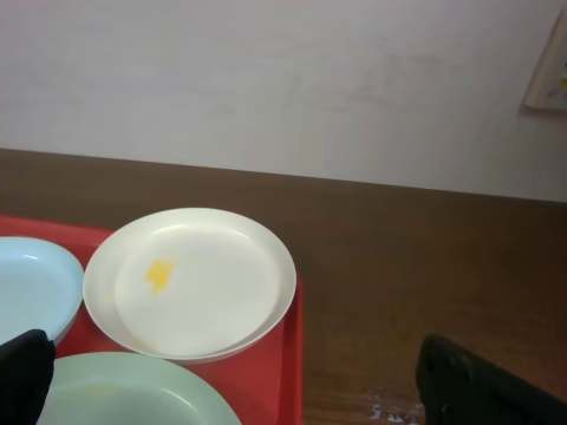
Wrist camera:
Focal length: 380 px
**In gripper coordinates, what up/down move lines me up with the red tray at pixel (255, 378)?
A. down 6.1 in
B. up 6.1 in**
A

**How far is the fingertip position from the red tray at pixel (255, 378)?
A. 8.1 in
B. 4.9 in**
A

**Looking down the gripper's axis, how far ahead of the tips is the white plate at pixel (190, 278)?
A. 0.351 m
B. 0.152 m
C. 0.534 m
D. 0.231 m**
D

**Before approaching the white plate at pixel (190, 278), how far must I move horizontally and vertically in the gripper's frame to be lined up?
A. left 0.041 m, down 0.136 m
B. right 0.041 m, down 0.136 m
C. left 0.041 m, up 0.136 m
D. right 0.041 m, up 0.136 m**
A

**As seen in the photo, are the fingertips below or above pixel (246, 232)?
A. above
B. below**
B

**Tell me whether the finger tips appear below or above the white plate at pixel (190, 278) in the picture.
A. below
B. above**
A

